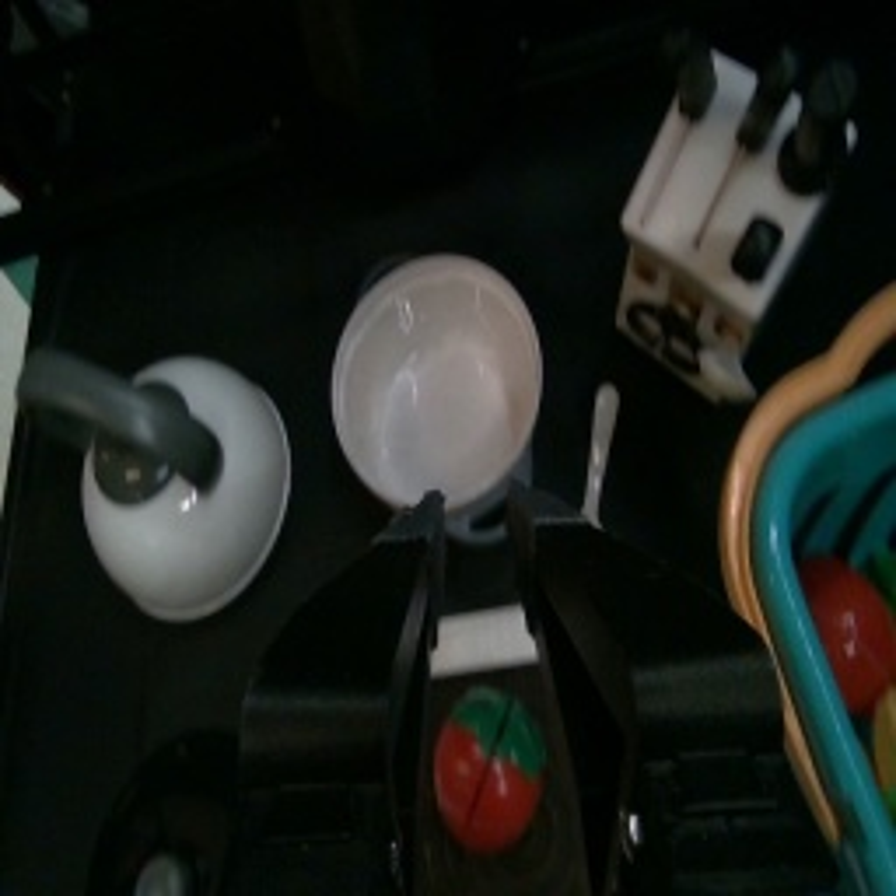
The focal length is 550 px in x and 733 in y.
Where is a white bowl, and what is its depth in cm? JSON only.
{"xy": [435, 372], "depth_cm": 36.7}
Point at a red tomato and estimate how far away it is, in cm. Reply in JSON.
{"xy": [855, 624], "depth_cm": 24.6}
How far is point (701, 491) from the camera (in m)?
0.323
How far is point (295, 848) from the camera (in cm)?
6.7
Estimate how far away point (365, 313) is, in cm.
33.7
